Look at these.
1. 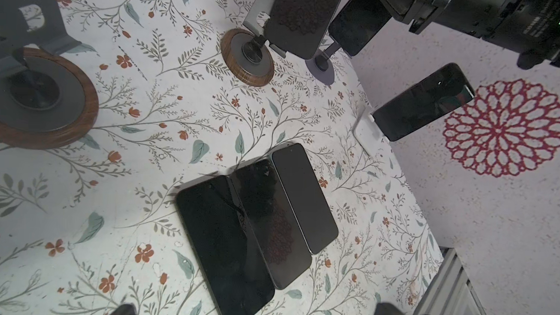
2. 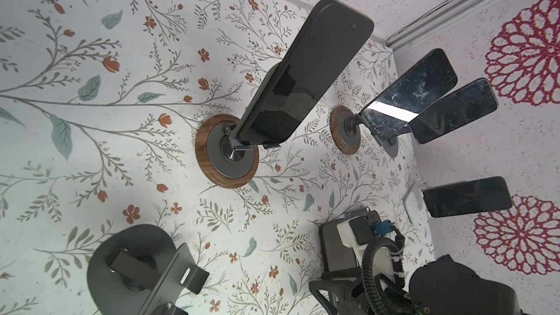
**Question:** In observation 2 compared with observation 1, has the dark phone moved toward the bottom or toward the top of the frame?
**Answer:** Toward the bottom

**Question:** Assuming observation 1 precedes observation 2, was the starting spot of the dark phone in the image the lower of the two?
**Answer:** No

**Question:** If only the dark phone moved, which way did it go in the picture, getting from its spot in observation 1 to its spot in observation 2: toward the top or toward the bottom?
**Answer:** Toward the bottom

